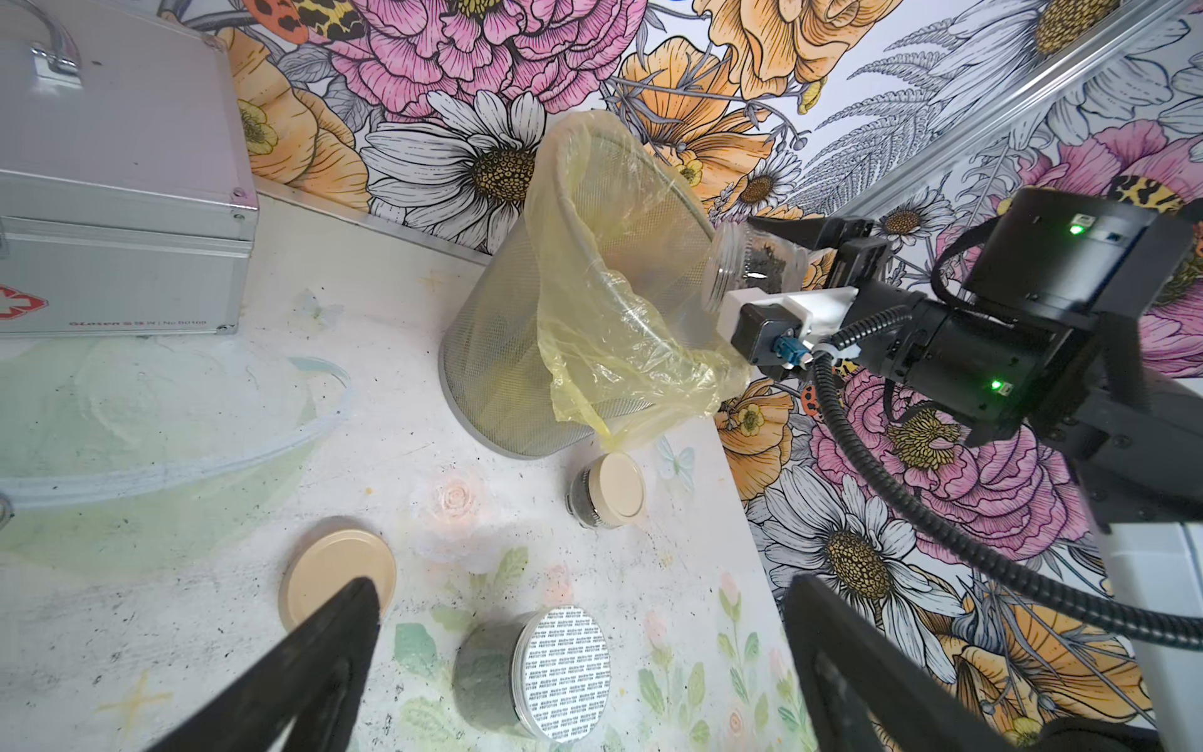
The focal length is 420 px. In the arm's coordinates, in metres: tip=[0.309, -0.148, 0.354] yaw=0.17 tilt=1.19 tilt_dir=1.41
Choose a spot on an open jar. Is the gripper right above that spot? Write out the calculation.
Open jar: pixel (740, 276)
Spot straight below the gripper: (301, 655)
Gap right in the image ≈ 0.209 m
Gap up in the image ≈ 0.265 m
Image right, in the arm's axes = (cos(yaw), sin(yaw)) = (cos(0.17), sin(0.17)) = (0.986, 0.169)
Image up, in the arm's axes = (-sin(yaw), cos(yaw)) = (-0.169, 0.986)
Move = gap right × image right + gap up × image up = 0.209 × (0.986, 0.169) + 0.265 × (-0.169, 0.986) = (0.161, 0.297) m
Goal = tip + move = (0.309, -0.148) + (0.161, 0.297) = (0.470, 0.149) m
Distance to move = √(0.161² + 0.297²) = 0.338 m
Lined up (within 0.02 m)? 0.338 ≥ 0.02, so no
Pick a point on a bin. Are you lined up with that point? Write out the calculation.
Bin: pixel (522, 339)
Spot straight below the gripper: (301, 655)
Gap right in the image ≈ 0.076 m
Gap up in the image ≈ 0.225 m
Image right, in the arm's axes = (cos(yaw), sin(yaw)) = (cos(0.17), sin(0.17)) = (0.986, 0.169)
Image up, in the arm's axes = (-sin(yaw), cos(yaw)) = (-0.169, 0.986)
Move = gap right × image right + gap up × image up = 0.076 × (0.986, 0.169) + 0.225 × (-0.169, 0.986) = (0.037, 0.235) m
Goal = tip + move = (0.309, -0.148) + (0.037, 0.235) = (0.346, 0.087) m
Distance to move = √(0.037² + 0.235²) = 0.238 m
Lined up (within 0.02 m)? 0.238 ≥ 0.02, so no
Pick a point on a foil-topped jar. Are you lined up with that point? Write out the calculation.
Foil-topped jar: pixel (539, 676)
Spot straight below the gripper: (301, 655)
Gap right in the image ≈ 0.138 m
Gap up in the image ≈ -0.013 m
Image right, in the arm's axes = (cos(yaw), sin(yaw)) = (cos(0.17), sin(0.17)) = (0.986, 0.169)
Image up, in the arm's axes = (-sin(yaw), cos(yaw)) = (-0.169, 0.986)
Move = gap right × image right + gap up × image up = 0.138 × (0.986, 0.169) + (-0.013) × (-0.169, 0.986) = (0.138, 0.011) m
Goal = tip + move = (0.309, -0.148) + (0.138, 0.011) = (0.447, -0.137) m
Distance to move = √(0.138² + 0.011²) = 0.138 m
Lined up (within 0.02 m)? 0.138 ≥ 0.02, so no
